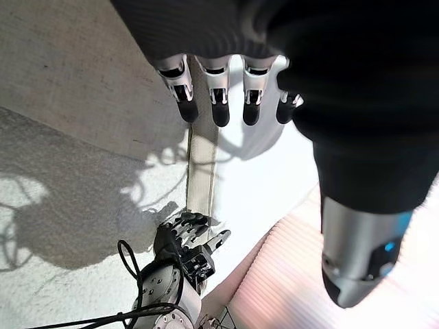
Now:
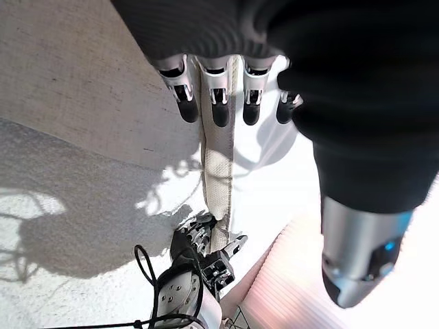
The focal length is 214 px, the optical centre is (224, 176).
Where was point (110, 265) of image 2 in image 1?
[95, 256]
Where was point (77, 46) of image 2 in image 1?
[70, 35]
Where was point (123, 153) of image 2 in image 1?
[112, 143]
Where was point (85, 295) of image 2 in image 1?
[69, 285]
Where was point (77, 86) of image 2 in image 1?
[69, 74]
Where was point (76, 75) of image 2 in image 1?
[68, 62]
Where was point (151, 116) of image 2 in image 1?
[142, 107]
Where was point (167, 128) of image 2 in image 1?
[158, 120]
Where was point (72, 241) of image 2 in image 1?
[57, 230]
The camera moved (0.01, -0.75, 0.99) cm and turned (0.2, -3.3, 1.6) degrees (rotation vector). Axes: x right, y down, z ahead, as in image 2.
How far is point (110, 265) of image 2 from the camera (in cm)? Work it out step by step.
Same point in image 1: (95, 256)
Lens distortion: small
With the camera's turn undone = (95, 256) rotated by (-0.2, 3.3, -1.6) degrees = (113, 258)
Shift in y = 258 - 265 = -7 px, too small to triangulate
Depth by eye ≈ 32.9 cm
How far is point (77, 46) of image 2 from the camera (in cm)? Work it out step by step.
Same point in image 1: (70, 35)
Lens distortion: small
With the camera's turn undone = (70, 35) rotated by (-0.2, 3.3, -1.6) degrees = (85, 45)
Shift in x = 85 - 77 = 8 px, too small to triangulate
Depth by eye ≈ 20.3 cm
